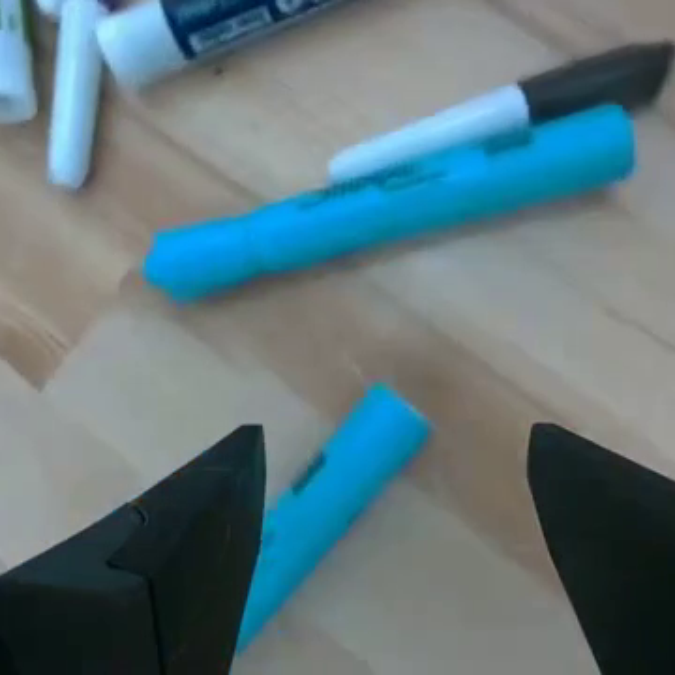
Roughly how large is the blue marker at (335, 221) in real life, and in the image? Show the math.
Real size ~ 12.0 cm
Endpoints: (145, 276), (632, 138)
Size in the image = sqrt((632 - 145)**2 + (276 - 138)**2) = 506 px
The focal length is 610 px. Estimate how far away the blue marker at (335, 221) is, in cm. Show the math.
Depth = focal length * real size / size in the image = 610 * 12.0 / 506 = 14.5 cm
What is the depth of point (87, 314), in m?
0.17
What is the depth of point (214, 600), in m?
0.08
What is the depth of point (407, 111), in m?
0.16
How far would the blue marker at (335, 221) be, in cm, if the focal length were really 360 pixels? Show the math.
Depth = focal length * real size / size in the image = 360 * 12.0 / 506 = 8.5 cm
